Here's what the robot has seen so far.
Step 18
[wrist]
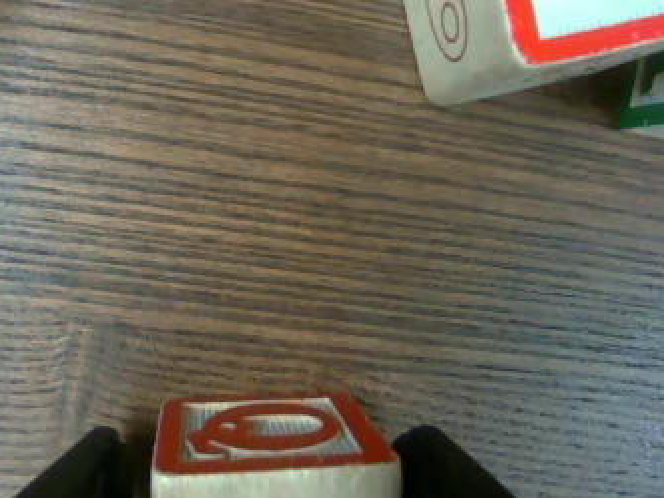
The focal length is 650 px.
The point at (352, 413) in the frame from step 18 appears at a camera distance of 97mm.
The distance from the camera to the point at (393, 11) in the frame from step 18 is 105mm.
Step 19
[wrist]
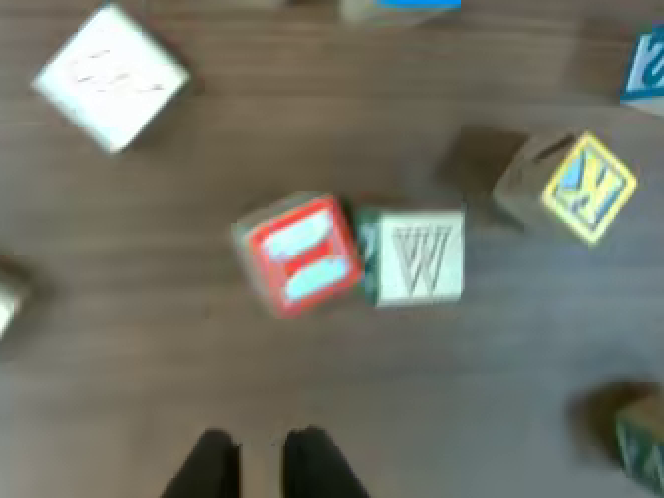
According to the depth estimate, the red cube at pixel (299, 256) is 212mm from the camera.
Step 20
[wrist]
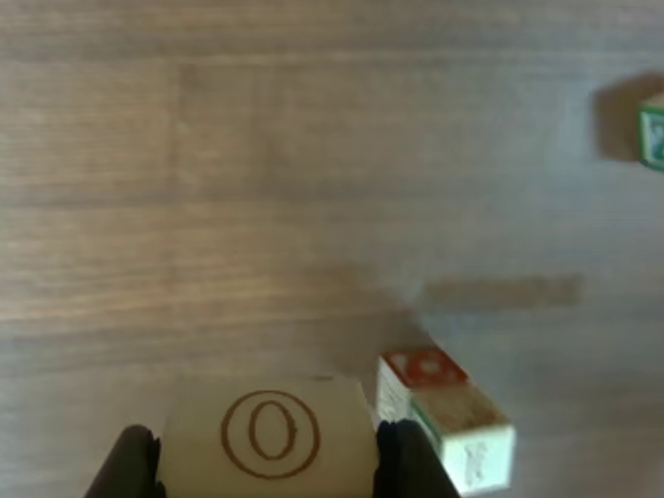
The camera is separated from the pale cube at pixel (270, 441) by 87mm.
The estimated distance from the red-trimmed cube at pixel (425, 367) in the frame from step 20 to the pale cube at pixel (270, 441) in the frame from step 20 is 206mm.
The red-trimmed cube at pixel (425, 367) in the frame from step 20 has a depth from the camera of 285mm.
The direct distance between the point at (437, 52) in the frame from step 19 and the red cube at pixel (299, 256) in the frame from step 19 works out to 99mm.
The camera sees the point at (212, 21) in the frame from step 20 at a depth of 221mm.
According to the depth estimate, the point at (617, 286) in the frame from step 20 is 322mm from the camera.
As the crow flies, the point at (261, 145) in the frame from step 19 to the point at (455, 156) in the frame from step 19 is 77mm.
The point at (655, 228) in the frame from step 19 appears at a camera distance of 290mm.
